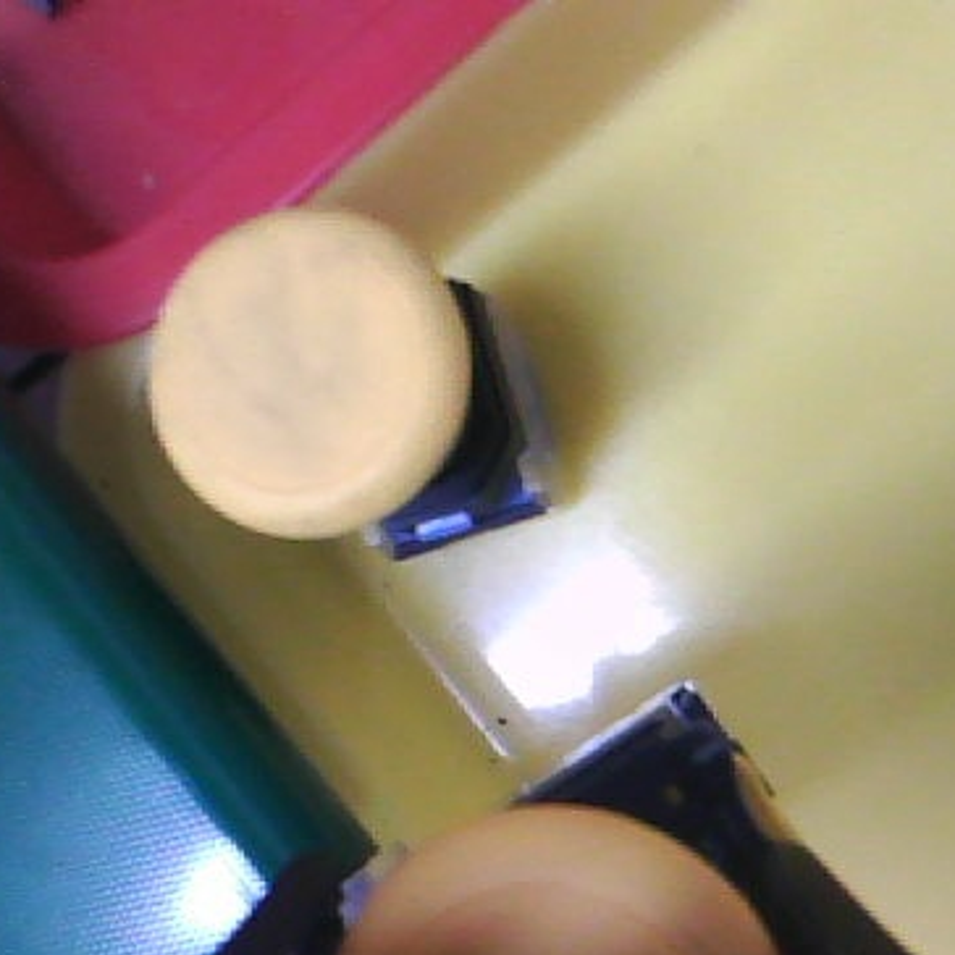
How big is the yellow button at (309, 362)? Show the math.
True span ≈ 3.8 cm
Edges: (309, 211), (309, 536)
Span in the image = 536 - 211 = 325 px
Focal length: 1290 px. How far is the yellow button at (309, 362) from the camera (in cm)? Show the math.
Distance from the camera = focal length × true span / span in the image = 1290 × 3.8 / 325 = 15.1 cm
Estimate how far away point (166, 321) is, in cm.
15.5
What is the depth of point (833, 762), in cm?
21.4
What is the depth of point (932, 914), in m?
0.212
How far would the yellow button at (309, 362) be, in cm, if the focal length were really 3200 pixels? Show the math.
Distance from the camera = focal length × true span / span in the image = 3200 × 3.8 / 325 = 37.4 cm
